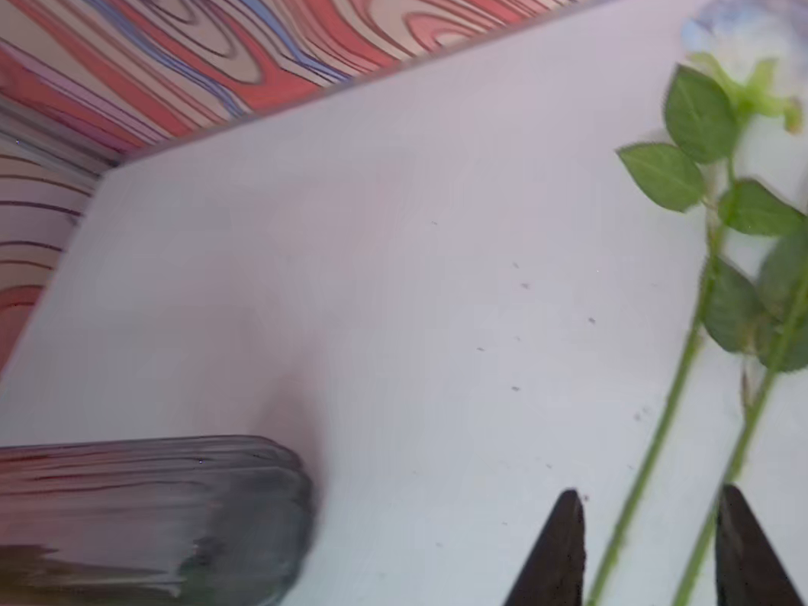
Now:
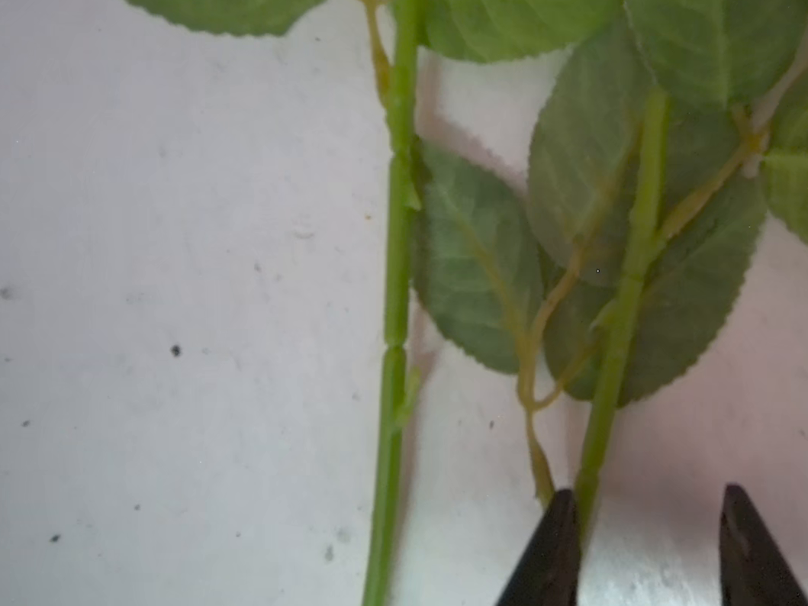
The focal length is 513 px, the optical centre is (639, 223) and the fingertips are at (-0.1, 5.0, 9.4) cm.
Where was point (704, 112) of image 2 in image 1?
out of view
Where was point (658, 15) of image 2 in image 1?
out of view
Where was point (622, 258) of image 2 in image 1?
[790, 314]
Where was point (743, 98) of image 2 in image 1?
out of view
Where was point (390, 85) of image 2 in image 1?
[711, 237]
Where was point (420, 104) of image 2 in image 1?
[719, 246]
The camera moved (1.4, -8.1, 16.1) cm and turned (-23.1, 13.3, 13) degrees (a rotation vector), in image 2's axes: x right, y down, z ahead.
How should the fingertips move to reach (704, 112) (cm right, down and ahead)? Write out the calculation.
In image 1: out of view, so can't triangulate
Estimated depth: about 9.4 cm
Right of the camera = (x - centre x) * depth / focal length = (704 - 639) * 9.4 / 513 = 1.2 cm
Down from the camera = (y - centre y) * depth / focal length = (112 - 223) * 9.4 / 513 = -2.0 cm
Offset = (right, down, depth) - fingertips = (1.2, -2.0, 9.4) - (-0.1, 5.0, 9.4) = (1.3, -7.0, 0.0) cm
Between the fingers? no
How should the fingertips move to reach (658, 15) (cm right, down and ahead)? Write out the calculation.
In image 1: out of view, so can't triangulate
Estimated depth: about 9.0 cm
Right of the camera: about 0.3 cm
Down from the camera: about -3.4 cm
Offset = (right, down, depth) - fingertips = (0.3, -3.4, 9.0) - (-0.1, 5.0, 9.4) = (0.4, -8.4, -0.4) cm
Between the fingers? no
